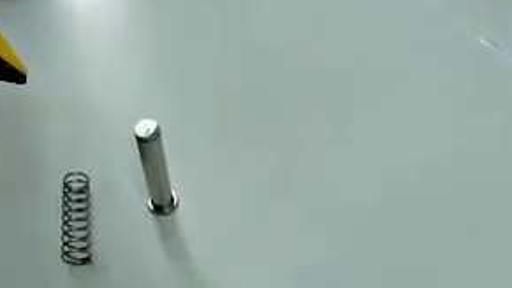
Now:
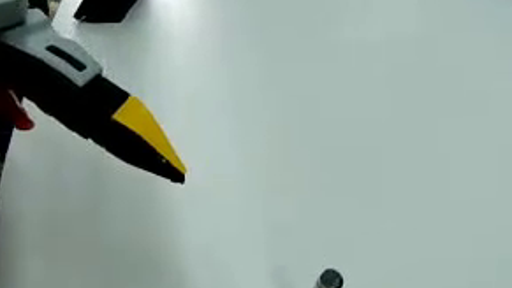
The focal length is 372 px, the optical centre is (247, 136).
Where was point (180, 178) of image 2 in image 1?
[31, 77]
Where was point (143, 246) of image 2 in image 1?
[21, 162]
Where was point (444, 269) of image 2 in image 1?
[324, 147]
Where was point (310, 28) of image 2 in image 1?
out of view
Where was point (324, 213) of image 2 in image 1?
[190, 108]
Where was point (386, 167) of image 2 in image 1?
[257, 63]
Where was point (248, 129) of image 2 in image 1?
[122, 50]
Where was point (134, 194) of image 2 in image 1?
[17, 121]
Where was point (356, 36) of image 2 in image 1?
out of view
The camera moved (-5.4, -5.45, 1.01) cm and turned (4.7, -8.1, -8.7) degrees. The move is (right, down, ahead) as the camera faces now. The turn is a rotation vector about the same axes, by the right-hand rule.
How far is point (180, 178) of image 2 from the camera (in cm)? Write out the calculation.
In image 1: (31, 77)
Lens distortion: too large to triangulate
Depth by eye ≈ 18.7 cm
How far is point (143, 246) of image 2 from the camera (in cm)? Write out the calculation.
In image 1: (21, 162)
Lens distortion: too large to triangulate
Depth by eye ≈ 21.9 cm
